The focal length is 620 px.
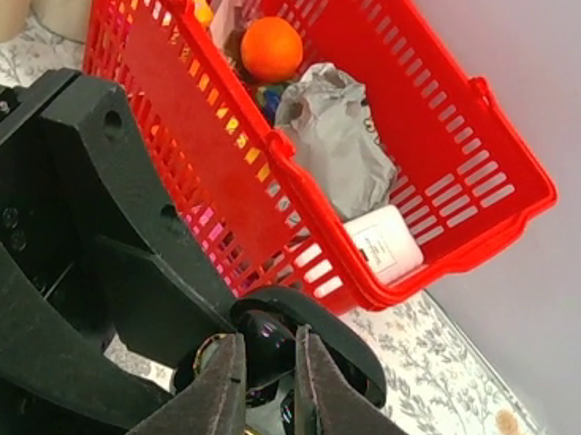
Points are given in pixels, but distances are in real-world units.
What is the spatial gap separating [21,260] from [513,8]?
2.114ft

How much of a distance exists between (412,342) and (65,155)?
680 mm

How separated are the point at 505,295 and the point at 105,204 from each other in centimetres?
72.3

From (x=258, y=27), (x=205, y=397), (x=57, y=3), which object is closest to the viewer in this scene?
(x=205, y=397)

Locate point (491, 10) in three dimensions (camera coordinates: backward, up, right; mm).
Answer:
(-692, 222, 217)

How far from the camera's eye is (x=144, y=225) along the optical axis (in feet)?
0.560

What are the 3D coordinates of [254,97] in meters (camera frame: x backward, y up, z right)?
(-0.787, 0.148, -0.046)

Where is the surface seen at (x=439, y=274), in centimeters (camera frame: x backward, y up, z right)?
(-49.4, -4.6, 11.8)

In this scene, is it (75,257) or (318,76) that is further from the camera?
(318,76)

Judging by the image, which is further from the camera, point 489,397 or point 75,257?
point 489,397

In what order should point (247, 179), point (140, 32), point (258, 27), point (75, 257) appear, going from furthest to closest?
point (258, 27), point (140, 32), point (247, 179), point (75, 257)

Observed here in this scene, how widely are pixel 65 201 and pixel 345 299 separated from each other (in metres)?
0.343

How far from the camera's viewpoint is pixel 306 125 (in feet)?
2.206

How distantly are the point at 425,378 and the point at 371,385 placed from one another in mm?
620

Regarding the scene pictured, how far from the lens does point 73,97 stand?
0.511ft

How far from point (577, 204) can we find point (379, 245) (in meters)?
0.244

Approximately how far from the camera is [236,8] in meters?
0.771

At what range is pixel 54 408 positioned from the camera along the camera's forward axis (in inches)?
6.68

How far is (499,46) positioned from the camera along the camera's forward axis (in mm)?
700

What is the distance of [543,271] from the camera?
759 mm

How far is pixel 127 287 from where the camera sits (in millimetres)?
184

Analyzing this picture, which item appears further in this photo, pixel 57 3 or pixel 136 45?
pixel 57 3

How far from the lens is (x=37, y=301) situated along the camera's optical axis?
0.457 feet
